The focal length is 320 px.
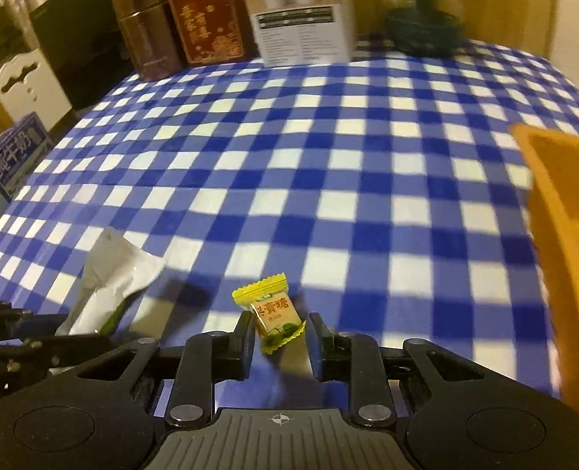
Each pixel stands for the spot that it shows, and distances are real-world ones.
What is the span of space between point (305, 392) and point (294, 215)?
12.7 centimetres

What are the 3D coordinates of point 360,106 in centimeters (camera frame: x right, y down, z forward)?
(7.9, -14.0, 32.6)

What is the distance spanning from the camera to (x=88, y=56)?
2.183 ft

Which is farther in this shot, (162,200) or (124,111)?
(124,111)

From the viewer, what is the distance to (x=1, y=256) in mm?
268

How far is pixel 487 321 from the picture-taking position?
160mm

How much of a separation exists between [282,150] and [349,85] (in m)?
0.147

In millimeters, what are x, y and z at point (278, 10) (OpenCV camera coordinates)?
(-11, -311, 367)

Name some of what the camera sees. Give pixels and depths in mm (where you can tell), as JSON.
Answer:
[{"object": "white stand", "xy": [27, 88], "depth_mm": 916}, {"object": "small yellow wrapped candy", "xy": [275, 312], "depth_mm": 136}, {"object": "pouch", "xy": [109, 285]}]

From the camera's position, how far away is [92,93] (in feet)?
2.506

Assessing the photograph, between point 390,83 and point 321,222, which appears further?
point 390,83

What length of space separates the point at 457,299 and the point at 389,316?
0.149 feet

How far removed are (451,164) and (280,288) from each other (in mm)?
199

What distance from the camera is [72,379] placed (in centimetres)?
5.6

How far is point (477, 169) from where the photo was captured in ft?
0.787

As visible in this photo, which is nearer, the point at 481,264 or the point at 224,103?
the point at 481,264

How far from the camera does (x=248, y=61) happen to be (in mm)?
474

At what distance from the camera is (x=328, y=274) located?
0.657 feet
